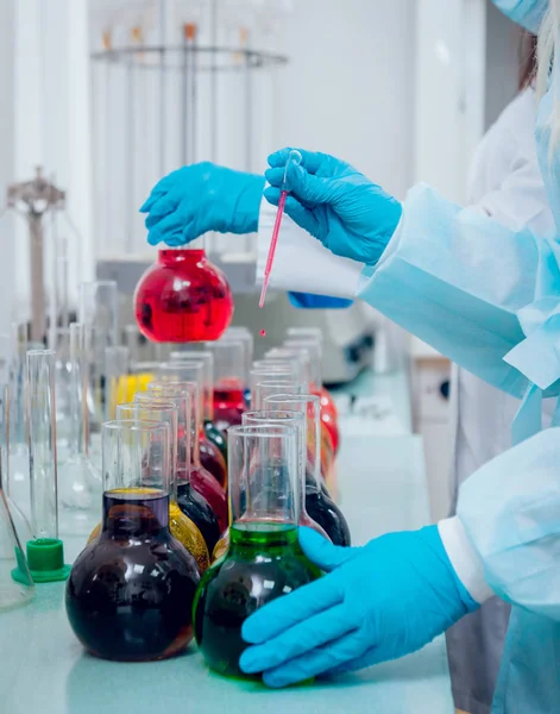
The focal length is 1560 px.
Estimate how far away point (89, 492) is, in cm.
152.4
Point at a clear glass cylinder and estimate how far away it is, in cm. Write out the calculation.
Location: (42, 443)
Opposite edges: (39, 350), (44, 538)
Size in the image = √((44 - 39)² + (538 - 350)²) = 188 px
True size ≈ 15.4 cm
Depth = focal length × true size / size in the image = 1560 × 15.4 / 188 = 127.8 cm
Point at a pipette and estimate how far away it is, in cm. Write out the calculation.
Location: (277, 223)
Opposite edges: (259, 306), (294, 149)
Size in the image = √((294 - 259)² + (306 - 149)²) = 161 px
True size ≈ 14.0 cm
Depth = focal length × true size / size in the image = 1560 × 14.0 / 161 = 135.7 cm
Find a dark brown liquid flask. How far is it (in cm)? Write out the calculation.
Location: (134, 556)
Opposite edges: (130, 661), (137, 420)
Size in the image = √((137 - 130)² + (661 - 420)²) = 241 px
True size ≈ 17.0 cm
Depth = focal length × true size / size in the image = 1560 × 17.0 / 241 = 110.0 cm
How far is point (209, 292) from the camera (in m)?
1.431
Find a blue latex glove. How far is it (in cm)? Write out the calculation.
Location: (357, 607)
Opposite edges: (240, 659), (452, 567)
Size in the image = √((452 - 240)² + (659 - 567)²) = 231 px
True size ≈ 16.3 cm
Depth = focal length × true size / size in the image = 1560 × 16.3 / 231 = 110.1 cm
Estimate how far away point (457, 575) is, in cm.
115.0
